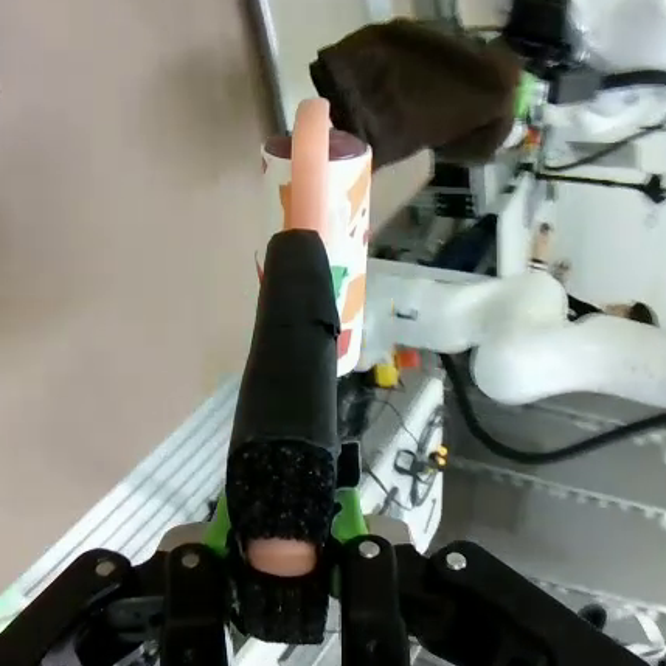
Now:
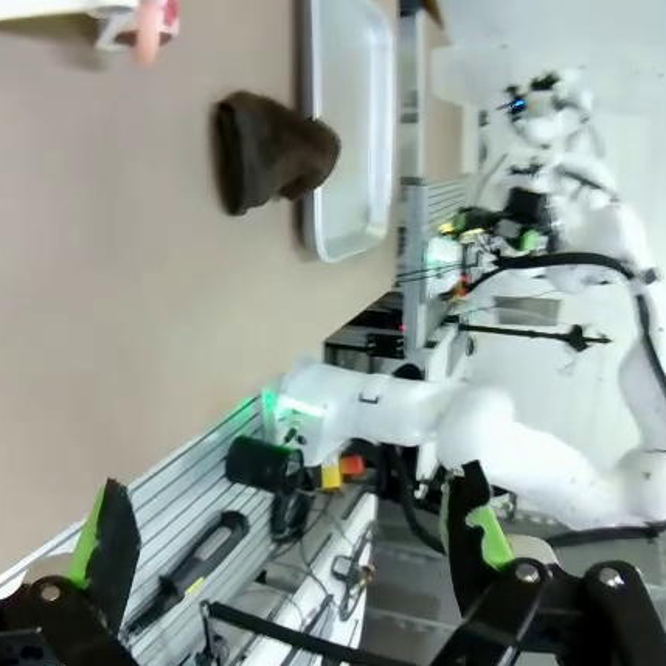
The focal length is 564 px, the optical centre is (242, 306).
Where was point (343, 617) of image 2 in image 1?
[416, 502]
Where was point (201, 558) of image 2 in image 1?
hidden
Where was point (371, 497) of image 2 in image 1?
[437, 382]
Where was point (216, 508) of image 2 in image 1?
hidden
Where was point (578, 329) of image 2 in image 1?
[655, 180]
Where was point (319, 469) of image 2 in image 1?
[371, 371]
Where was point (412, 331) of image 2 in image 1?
[480, 189]
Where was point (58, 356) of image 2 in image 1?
[17, 411]
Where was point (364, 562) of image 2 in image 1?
[433, 448]
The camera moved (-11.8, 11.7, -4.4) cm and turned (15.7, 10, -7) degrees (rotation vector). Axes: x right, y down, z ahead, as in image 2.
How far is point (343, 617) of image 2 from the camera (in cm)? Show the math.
In image 1: (416, 502)
Lens distortion: too large to triangulate
Depth ≈ 123.4 cm
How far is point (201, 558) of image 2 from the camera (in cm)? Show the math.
In image 1: hidden, so can't triangulate
Depth ≈ 78.1 cm
